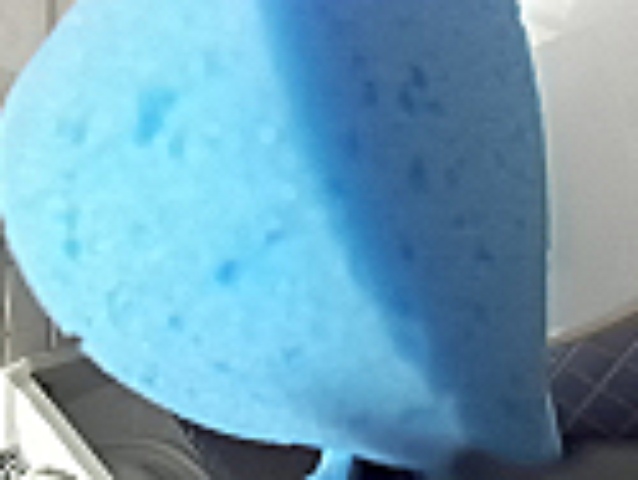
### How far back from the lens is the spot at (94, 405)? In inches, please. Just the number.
39.2

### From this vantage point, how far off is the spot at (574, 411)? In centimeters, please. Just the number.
64.3

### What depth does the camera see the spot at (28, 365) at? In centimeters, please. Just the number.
86.8

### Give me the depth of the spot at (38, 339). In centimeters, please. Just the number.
87.9

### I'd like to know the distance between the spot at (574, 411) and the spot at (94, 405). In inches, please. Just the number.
37.5

